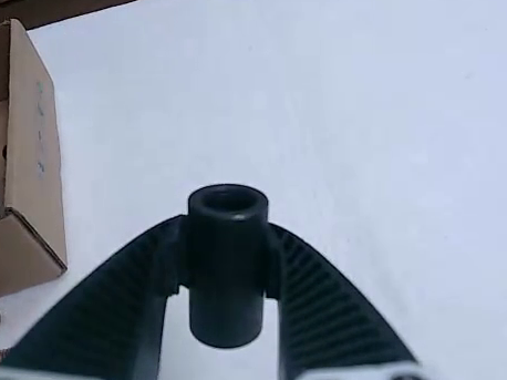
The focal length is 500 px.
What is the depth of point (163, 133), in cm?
27.2
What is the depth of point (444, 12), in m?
0.290
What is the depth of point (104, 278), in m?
0.105
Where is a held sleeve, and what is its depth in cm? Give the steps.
Position in the image: (227, 274)
Edges: (229, 348), (236, 184)
Apparent size = √((236 - 229)² + (348 - 184)²) = 164 px
Physical size ≈ 4.1 cm
Distance = focal length × physical size / apparent size = 500 × 4.1 / 164 = 12.5 cm
